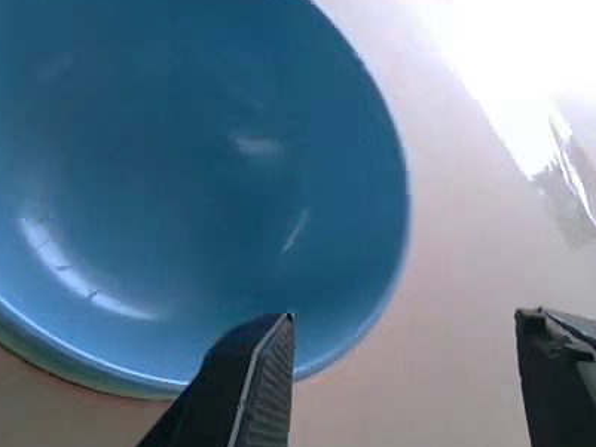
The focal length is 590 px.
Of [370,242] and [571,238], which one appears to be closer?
[370,242]

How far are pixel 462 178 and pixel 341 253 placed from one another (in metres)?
0.146

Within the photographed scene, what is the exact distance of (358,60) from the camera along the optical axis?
0.621ft

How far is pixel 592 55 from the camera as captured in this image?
422 millimetres

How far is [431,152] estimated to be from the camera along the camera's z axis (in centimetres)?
30.8

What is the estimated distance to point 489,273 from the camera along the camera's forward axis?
0.920ft

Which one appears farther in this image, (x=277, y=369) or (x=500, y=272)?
(x=500, y=272)

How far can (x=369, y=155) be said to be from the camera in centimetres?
19.0

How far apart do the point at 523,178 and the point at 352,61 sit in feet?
0.582

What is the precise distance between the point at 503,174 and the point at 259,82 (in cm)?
17.6

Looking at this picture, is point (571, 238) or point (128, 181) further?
point (571, 238)

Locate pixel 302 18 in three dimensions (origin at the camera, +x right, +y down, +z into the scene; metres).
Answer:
(0.002, -0.065, 0.191)

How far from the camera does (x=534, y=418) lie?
0.088m

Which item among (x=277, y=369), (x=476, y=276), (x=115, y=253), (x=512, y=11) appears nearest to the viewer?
(x=277, y=369)

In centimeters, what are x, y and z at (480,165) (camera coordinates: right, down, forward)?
(10.0, -3.2, 31.8)

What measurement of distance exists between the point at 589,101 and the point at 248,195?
0.971 ft

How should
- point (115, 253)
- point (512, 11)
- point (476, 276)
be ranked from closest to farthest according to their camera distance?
point (115, 253)
point (476, 276)
point (512, 11)

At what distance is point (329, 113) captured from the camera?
0.648 ft

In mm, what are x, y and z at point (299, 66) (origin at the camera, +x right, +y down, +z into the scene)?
(1, -52, 197)

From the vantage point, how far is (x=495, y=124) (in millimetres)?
340

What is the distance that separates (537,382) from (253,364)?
45mm

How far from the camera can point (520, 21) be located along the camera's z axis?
16.00 inches

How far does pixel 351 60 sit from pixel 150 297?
0.097 metres
